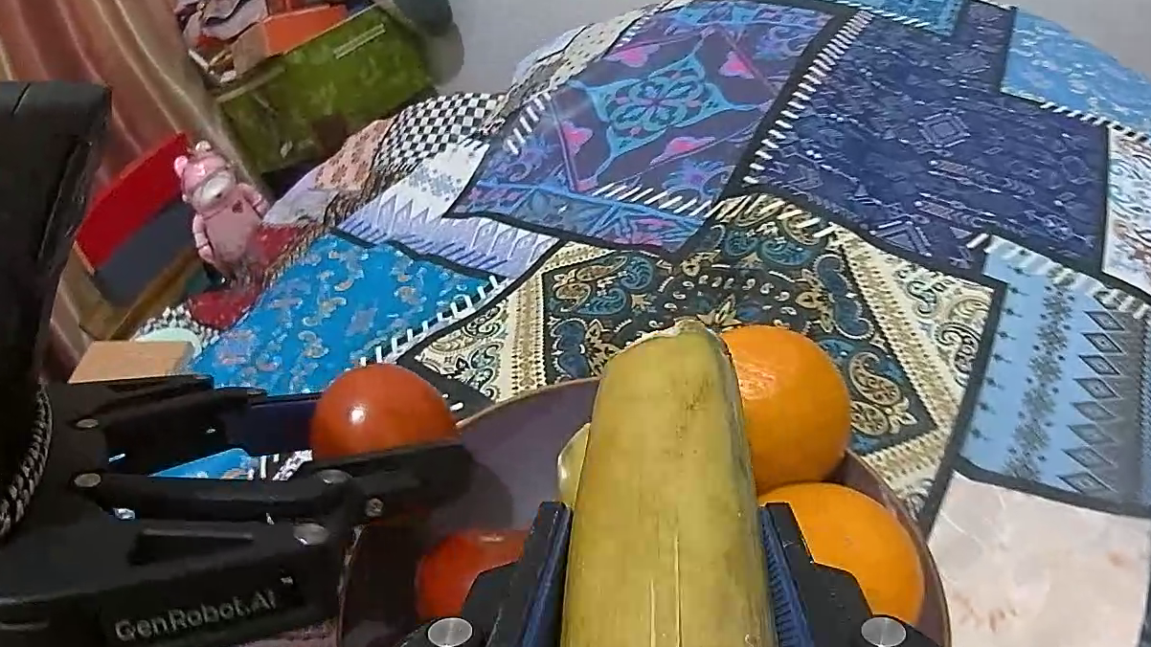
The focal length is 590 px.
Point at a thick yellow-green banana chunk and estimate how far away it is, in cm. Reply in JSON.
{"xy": [670, 576], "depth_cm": 8.9}
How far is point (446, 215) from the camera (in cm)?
39.9
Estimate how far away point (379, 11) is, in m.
1.188
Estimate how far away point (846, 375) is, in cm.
24.7
